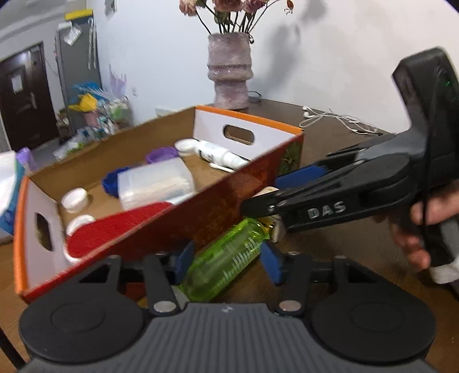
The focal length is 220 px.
Q1. Set the gripper width for the translucent green plastic bottle located at <211, 272>: how wide is it (cm)? Just the number.
A1. 3.1

Q2. Work out how far the translucent green plastic bottle located at <211, 272> is from the camera's viewpoint. In cm, please. Just the number.
A2. 14.7

Q3. depth check: the white lid located at <185, 145> vs the cardboard box located at <204, 209>, which is farther
A3. white lid

